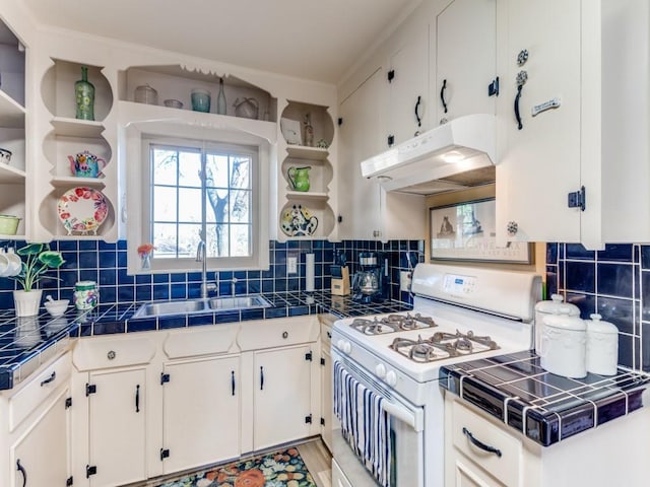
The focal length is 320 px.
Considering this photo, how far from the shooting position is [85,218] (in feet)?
6.47

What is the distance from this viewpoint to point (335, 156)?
2453 millimetres

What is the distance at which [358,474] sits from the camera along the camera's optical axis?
138 cm

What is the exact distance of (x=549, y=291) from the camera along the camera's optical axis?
1.26 metres

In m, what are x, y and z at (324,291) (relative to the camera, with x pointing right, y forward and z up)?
(0.00, 2.56, -0.38)

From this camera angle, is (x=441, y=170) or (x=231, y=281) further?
(x=231, y=281)

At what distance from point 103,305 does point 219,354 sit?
34.0 inches

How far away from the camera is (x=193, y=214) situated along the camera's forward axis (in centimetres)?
239

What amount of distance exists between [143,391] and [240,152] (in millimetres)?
1727

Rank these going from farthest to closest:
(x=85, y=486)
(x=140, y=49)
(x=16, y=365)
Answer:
(x=140, y=49), (x=85, y=486), (x=16, y=365)

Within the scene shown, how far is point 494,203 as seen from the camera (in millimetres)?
1464

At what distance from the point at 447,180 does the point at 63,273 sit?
7.45 feet

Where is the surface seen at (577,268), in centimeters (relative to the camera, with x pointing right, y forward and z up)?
(92, 118, -9)

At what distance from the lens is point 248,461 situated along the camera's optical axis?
1.89 meters

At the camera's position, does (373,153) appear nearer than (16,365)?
No

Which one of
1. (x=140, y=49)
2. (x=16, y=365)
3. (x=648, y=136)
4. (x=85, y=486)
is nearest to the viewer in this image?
(x=648, y=136)

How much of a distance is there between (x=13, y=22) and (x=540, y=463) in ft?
8.83

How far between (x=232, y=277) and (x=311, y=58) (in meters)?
1.60

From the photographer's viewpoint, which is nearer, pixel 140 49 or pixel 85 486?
pixel 85 486

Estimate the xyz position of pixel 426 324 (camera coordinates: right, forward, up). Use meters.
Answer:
(0.50, 1.59, -0.40)

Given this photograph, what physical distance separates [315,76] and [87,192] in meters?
1.69

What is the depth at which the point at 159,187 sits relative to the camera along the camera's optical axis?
7.54 ft

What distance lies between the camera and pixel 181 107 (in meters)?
2.18
